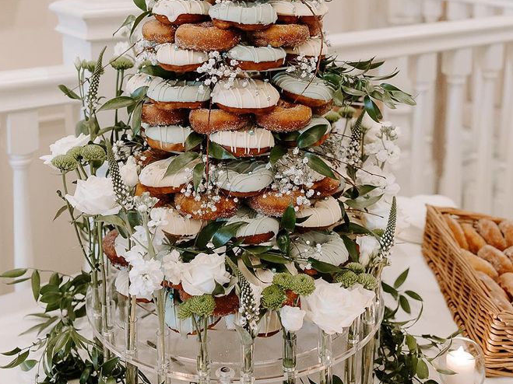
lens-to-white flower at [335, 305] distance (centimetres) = 146
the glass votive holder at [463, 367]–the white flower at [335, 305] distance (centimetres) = 30
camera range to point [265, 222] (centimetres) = 153
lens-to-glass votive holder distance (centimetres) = 166
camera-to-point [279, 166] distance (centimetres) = 154
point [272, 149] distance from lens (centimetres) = 152
